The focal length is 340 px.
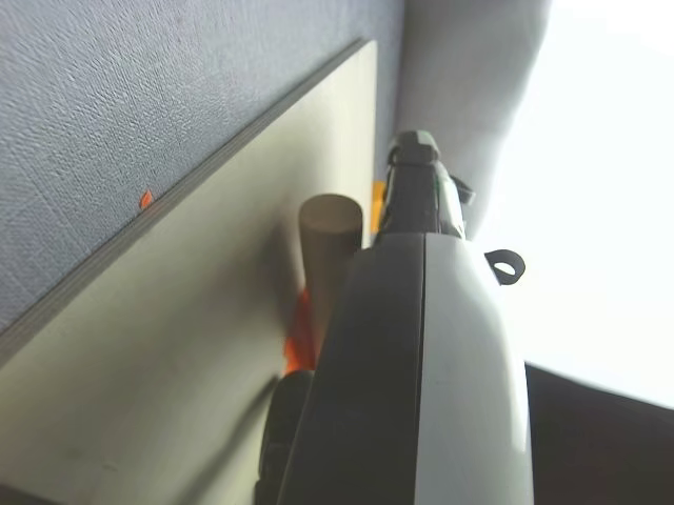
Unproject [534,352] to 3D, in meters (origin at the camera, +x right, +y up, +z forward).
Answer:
(0.257, -0.133, 0.511)

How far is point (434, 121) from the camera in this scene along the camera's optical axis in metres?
0.307

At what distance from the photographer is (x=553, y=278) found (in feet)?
1.330

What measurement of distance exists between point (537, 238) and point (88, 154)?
0.394 meters

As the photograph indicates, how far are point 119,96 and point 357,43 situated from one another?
146 mm

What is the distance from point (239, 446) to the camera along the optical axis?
155 mm

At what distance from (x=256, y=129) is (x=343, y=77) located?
0.073 meters

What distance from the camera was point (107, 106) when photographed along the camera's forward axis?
69mm

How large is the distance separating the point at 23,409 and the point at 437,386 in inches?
3.02

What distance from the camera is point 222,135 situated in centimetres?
10.4

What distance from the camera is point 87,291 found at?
0.224ft

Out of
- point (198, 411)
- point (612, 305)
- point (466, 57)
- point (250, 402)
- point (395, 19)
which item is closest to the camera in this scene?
point (198, 411)

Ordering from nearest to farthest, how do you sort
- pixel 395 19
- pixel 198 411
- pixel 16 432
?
1. pixel 16 432
2. pixel 198 411
3. pixel 395 19

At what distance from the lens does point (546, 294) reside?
1.395ft

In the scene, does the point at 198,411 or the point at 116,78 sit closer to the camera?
the point at 116,78

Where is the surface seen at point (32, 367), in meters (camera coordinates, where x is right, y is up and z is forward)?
(-0.062, -0.019, 0.061)

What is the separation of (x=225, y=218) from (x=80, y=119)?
0.045 meters

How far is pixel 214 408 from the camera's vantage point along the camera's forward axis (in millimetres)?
126

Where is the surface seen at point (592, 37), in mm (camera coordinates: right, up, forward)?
(167, 167, 240)

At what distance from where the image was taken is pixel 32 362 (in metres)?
0.061

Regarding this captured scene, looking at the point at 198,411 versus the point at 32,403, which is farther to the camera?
the point at 198,411

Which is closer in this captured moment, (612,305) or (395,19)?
(395,19)

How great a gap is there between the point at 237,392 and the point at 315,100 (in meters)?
0.126
